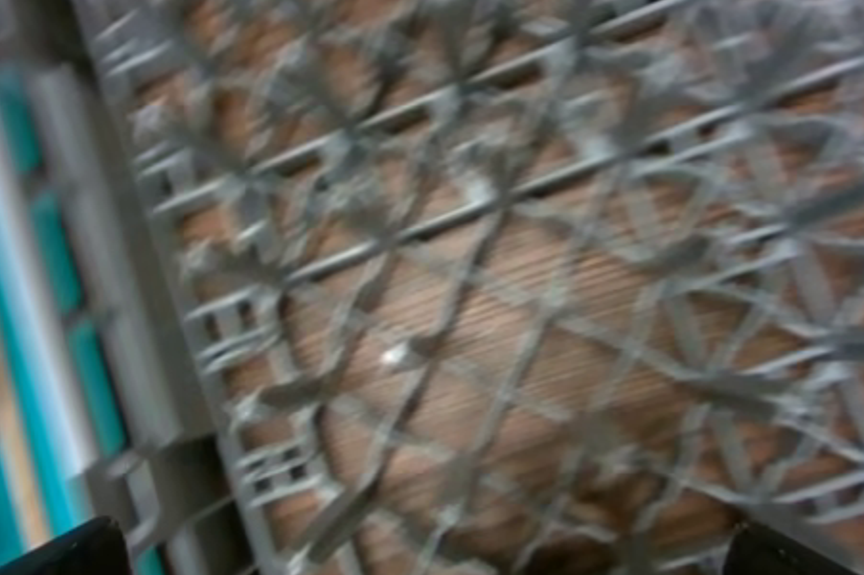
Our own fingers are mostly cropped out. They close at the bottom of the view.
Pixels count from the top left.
Along its own axes, the gripper should go toward the grey dish rack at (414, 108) by 0.01 m left and 0.04 m up.
From the look of it, the grey dish rack is 0.28 m from the camera.
